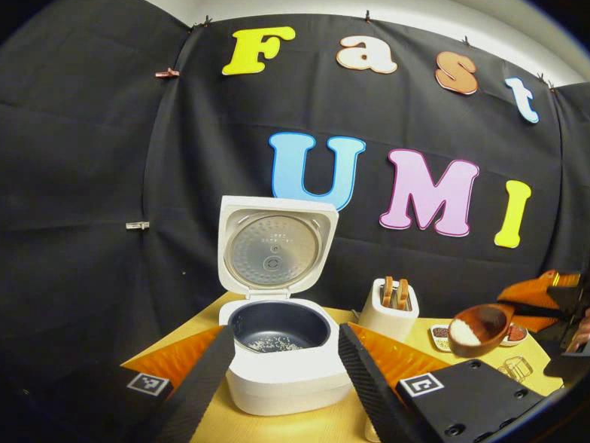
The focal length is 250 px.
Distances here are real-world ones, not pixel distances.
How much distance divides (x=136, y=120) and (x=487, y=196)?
1.381 meters

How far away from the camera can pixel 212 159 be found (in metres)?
0.836

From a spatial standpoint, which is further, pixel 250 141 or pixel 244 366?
pixel 250 141

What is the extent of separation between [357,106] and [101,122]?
2.983ft

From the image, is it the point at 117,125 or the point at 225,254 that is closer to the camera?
the point at 225,254

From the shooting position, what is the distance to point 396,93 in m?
0.715

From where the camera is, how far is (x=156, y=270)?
878 millimetres

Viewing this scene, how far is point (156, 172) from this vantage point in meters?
0.839

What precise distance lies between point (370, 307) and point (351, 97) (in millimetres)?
772

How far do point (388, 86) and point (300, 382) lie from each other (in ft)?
3.274

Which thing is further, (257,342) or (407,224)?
(407,224)

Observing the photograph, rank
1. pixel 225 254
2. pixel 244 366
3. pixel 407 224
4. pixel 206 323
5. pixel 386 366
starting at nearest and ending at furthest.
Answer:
1. pixel 386 366
2. pixel 244 366
3. pixel 225 254
4. pixel 206 323
5. pixel 407 224

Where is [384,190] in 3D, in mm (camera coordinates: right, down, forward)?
(307, -117, 774)

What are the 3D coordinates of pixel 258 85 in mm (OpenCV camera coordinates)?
(-135, -598, 787)

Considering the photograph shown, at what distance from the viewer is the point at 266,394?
0.870ft

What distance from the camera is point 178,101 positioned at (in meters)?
0.818

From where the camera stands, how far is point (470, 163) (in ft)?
2.257

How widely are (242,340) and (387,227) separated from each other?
0.604 metres

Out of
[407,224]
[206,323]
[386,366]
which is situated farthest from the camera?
[407,224]

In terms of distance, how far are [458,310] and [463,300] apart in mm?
57

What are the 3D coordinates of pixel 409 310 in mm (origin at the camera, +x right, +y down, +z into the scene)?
(281, 245, 507)

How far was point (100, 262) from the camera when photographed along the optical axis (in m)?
0.644

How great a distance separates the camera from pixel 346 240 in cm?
81.5
